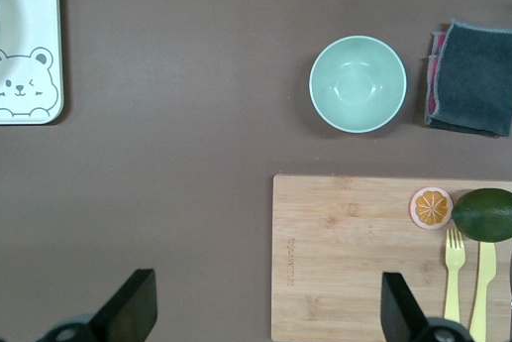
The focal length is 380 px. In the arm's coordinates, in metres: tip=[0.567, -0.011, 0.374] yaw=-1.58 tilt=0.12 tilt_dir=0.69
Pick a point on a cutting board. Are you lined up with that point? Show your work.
Cutting board: pixel (345, 229)
Going straight down, the gripper lands at: (307, 178)
Gap right in the image ≈ 0.051 m
Gap up in the image ≈ -0.071 m
Image right, in the arm's axes = (cos(yaw), sin(yaw)) = (cos(-1.58), sin(-1.58)) = (-0.009, -1.000)
Image up, in the arm's axes = (-sin(yaw), cos(yaw)) = (1.000, -0.009)
Move = gap right * image right + gap up * image up = 0.051 * (-0.009, -1.000) + (-0.071) * (1.000, -0.009) = (-0.071, -0.050) m
Goal = tip + move = (0.567, -0.011) + (-0.071, -0.050) = (0.496, -0.061) m
Length of the move = sqrt((-0.071)^2 + (-0.050)^2) = 0.087 m
Lined up (within 0.02 m)? 0.087 >= 0.02, so no
